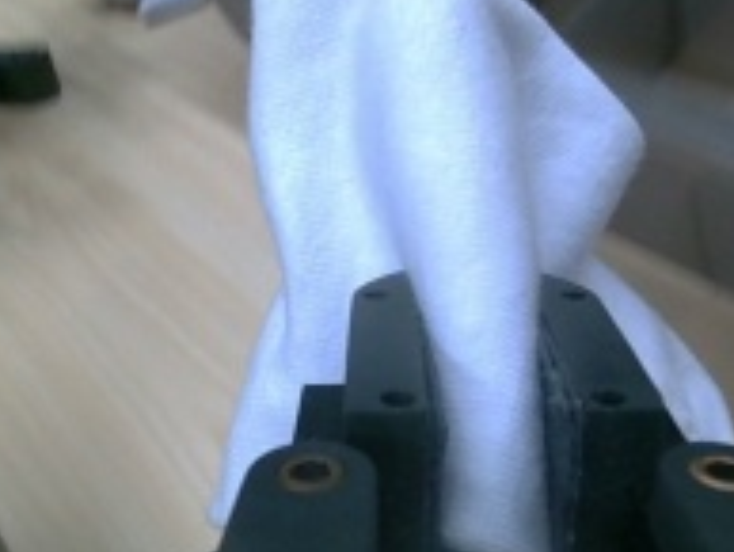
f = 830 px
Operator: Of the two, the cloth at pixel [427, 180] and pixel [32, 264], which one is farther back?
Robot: Pixel [32, 264]
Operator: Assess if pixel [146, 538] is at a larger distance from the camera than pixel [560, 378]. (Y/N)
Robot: Y
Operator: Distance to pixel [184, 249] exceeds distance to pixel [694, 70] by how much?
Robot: 4.7cm
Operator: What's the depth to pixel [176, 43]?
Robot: 37.7cm
